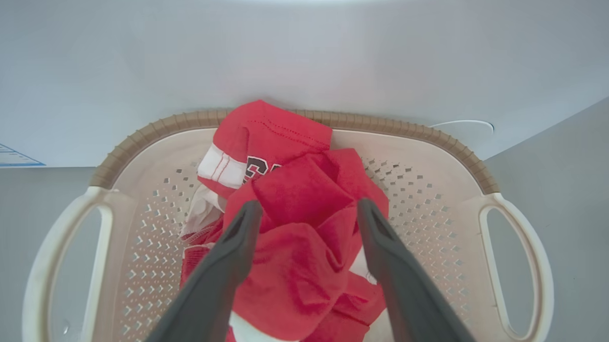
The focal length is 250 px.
Can you tell how far point (x=402, y=218) is from the camera in centimeters?
Estimated at 29.2cm.

So how far away from us is point (x=43, y=279) in this picture in centimeters?
Estimated at 11.1cm.

the depth at point (x=54, y=95) in centimeters?
About 17.3cm from the camera.

Find the distance between point (x=331, y=30) and the camera. Answer in centimeters.
About 14.0cm from the camera.

Compute the depth of point (x=303, y=264) in camera coordinates. Answer in centimeters.
Approximately 13.9cm.

Would you say point (x=289, y=223) or point (x=449, y=264) is farther from the camera?
I'd go with point (x=449, y=264).

